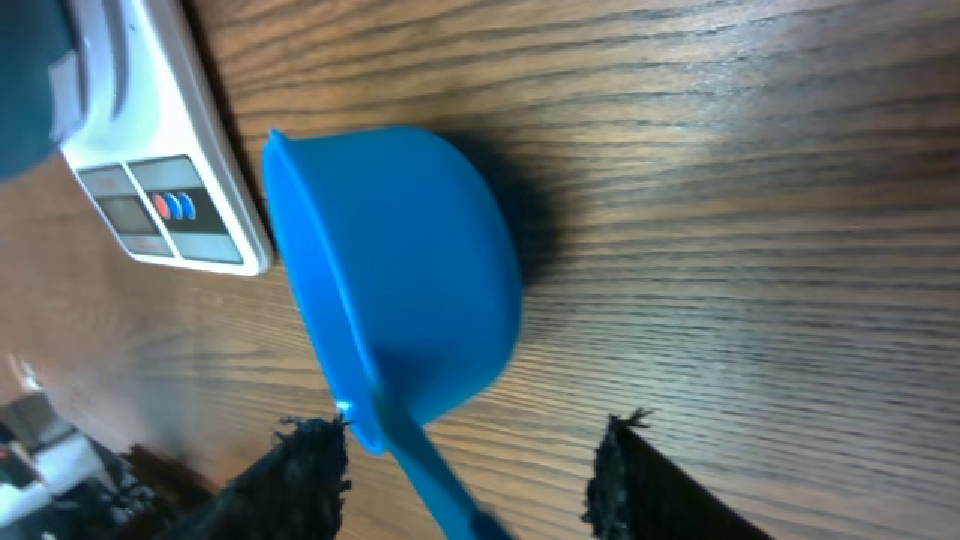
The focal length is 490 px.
Is the TCP nearer the white scale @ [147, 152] or the small blue scoop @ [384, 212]?
=> the small blue scoop
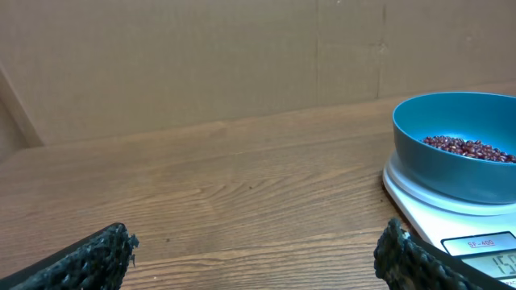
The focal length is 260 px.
Is the TCP nearer the blue bowl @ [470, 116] or the white scale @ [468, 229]?
=> the white scale
